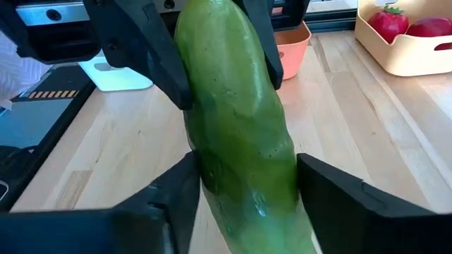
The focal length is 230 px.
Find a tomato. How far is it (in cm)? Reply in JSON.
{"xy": [388, 21], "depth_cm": 44.1}
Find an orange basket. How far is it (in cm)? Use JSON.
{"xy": [408, 57], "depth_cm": 37.3}
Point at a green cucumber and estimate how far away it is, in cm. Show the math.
Pixel: (241, 141)
Edges: (191, 143), (284, 117)
Size in pixels = √((284 - 191)² + (143 - 117)²) = 97 px
True size ≈ 4.2 cm
Depth = focal length · true size / size in pixels = 230 · 4.2 / 97 = 10.0 cm
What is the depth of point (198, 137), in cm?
9.9
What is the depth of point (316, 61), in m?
0.465
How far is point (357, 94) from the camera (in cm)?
38.6
